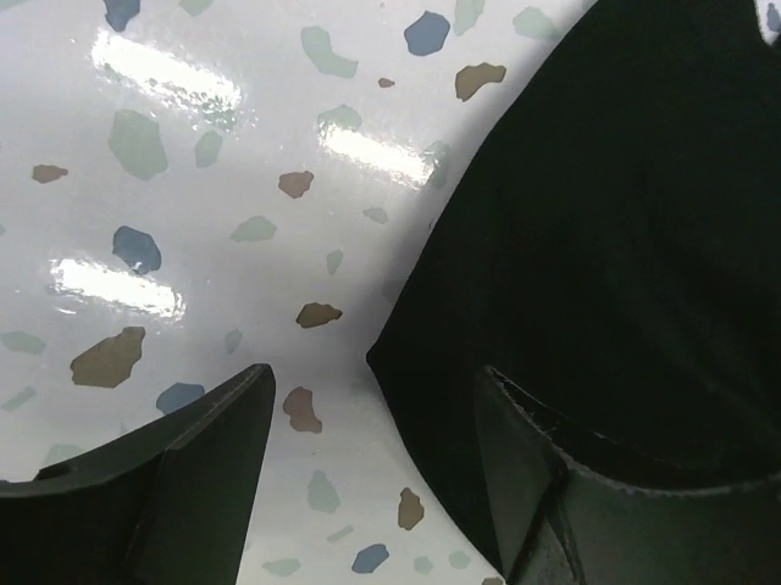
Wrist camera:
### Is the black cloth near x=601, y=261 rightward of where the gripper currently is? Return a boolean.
True

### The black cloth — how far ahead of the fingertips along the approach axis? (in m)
0.046 m

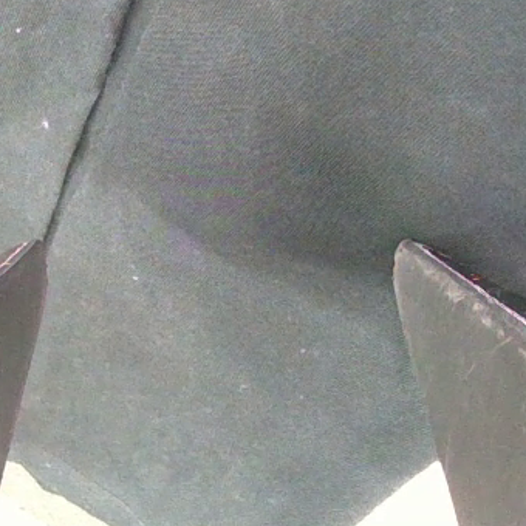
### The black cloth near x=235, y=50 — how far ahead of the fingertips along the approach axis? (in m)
0.028 m

